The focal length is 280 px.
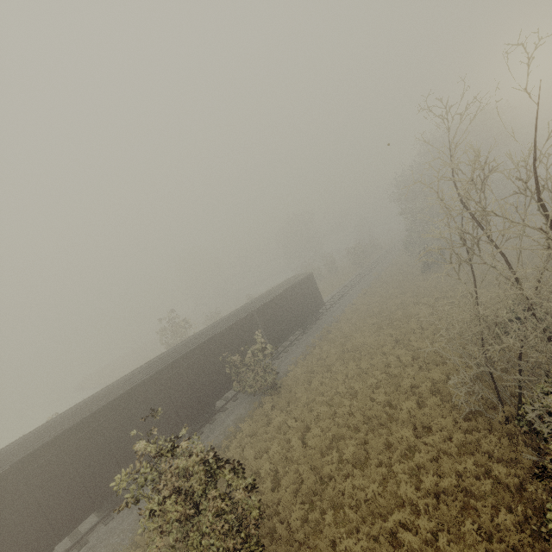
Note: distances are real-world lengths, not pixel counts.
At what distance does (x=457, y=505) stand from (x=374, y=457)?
3231 millimetres

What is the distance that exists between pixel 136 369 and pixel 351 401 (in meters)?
12.1

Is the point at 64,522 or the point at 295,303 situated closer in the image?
the point at 64,522

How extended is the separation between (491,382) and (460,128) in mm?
34463

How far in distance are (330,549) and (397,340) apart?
43.5 ft

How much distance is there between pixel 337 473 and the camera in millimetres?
10664

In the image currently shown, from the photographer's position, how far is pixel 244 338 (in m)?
19.5

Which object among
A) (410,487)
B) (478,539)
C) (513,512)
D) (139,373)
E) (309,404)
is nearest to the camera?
(478,539)

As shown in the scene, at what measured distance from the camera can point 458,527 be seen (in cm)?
762

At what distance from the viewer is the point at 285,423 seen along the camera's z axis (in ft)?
49.4

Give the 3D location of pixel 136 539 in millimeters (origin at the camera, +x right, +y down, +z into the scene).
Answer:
(-5694, 10770, 11281)

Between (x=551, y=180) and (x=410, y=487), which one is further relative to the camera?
(x=410, y=487)

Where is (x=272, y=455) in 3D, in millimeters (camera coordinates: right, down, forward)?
(-142, 8465, 12992)

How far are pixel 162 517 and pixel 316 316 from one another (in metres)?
22.7

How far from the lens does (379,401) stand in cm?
1348

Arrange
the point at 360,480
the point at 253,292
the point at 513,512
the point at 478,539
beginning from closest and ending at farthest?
the point at 478,539 < the point at 513,512 < the point at 360,480 < the point at 253,292

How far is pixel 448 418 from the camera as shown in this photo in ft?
35.1

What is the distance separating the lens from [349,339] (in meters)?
22.1

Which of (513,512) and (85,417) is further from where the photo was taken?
(85,417)

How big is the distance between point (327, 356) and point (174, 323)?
1797 cm

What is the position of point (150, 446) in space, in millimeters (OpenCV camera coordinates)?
(-3405, 4622, 7488)

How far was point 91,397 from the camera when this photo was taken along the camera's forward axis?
13820 millimetres
